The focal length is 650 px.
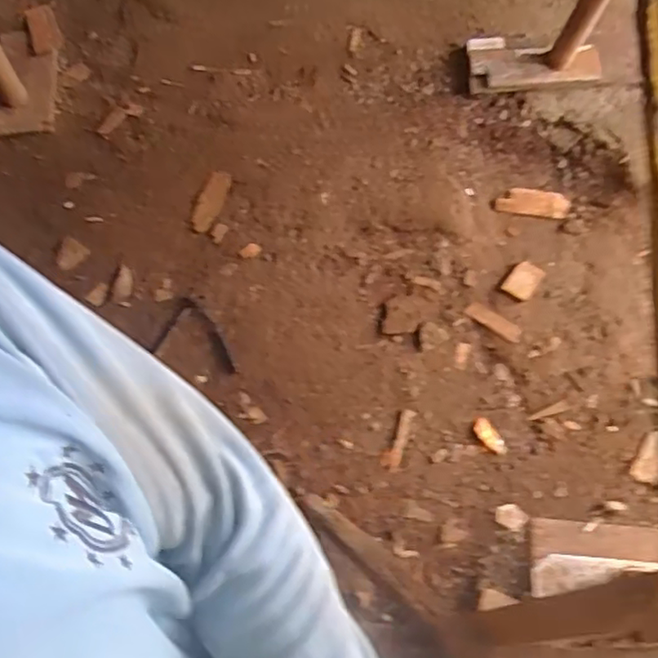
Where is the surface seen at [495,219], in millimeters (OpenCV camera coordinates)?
(420, -276, 1641)

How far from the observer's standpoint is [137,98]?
1.771m

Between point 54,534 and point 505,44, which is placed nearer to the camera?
point 54,534

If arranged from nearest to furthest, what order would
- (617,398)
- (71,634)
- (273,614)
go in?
1. (71,634)
2. (273,614)
3. (617,398)

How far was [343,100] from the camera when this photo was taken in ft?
5.706

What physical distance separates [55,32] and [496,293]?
1.417m

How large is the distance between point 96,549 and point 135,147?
5.256ft

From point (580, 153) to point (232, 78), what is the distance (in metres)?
0.938

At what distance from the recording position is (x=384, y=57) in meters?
1.752

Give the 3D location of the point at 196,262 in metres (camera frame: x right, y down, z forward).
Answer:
(-0.324, -0.162, 1.591)

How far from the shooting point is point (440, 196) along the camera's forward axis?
1.608 metres

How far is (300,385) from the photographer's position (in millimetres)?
1530

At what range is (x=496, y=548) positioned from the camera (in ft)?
4.704

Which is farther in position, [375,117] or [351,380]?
[375,117]

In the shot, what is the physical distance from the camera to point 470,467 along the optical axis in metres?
1.472

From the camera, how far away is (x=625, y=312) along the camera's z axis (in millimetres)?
1543

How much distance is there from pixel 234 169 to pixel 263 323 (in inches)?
16.85

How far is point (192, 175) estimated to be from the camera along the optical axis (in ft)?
5.514

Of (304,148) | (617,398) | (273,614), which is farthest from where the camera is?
(304,148)

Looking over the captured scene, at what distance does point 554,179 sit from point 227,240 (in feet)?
2.784

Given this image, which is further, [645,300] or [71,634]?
[645,300]

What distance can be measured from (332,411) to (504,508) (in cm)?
43.8

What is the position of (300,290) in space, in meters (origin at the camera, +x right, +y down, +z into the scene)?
(-0.069, -0.093, 1.560)
